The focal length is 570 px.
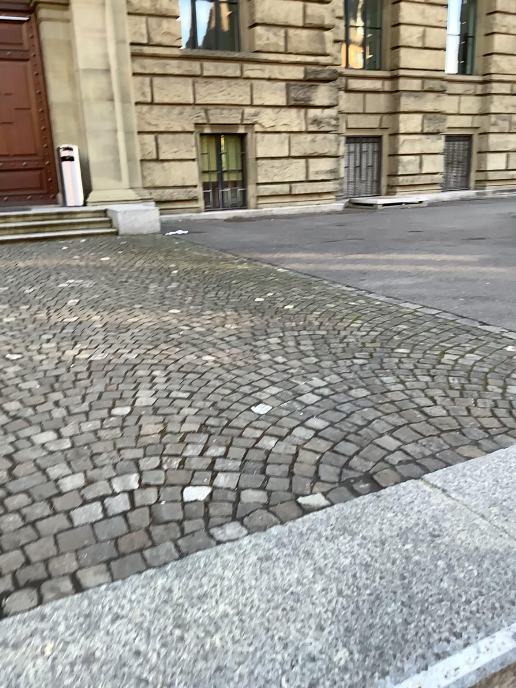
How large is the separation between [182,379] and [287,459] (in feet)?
3.19

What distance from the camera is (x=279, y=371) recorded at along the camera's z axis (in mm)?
3057

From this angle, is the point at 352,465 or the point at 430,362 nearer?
the point at 352,465

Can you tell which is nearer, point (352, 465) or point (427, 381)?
point (352, 465)

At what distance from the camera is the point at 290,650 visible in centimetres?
131

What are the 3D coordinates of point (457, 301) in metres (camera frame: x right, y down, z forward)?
(1.52, -0.27, 4.32)

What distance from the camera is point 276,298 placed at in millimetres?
4562

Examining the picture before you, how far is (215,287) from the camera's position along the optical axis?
4.93m

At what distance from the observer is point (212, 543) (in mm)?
1704

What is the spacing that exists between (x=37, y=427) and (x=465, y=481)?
5.74ft

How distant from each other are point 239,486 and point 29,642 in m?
0.83

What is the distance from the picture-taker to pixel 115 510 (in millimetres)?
1875

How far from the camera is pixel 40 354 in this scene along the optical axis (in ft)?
11.1

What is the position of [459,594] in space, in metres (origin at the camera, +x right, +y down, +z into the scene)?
(0.52, 0.66, 1.46)

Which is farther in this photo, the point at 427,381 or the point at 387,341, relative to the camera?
the point at 387,341

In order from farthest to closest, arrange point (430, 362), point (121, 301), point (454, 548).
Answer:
point (121, 301)
point (430, 362)
point (454, 548)

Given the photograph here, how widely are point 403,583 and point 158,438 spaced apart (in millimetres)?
1179

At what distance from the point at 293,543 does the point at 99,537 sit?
59 centimetres

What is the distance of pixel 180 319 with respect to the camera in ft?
13.2

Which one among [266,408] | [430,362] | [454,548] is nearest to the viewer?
[454,548]

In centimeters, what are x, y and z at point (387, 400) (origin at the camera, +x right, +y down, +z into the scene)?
(61, 30, 266)

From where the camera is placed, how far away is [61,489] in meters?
2.01

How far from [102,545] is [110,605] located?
0.86 feet
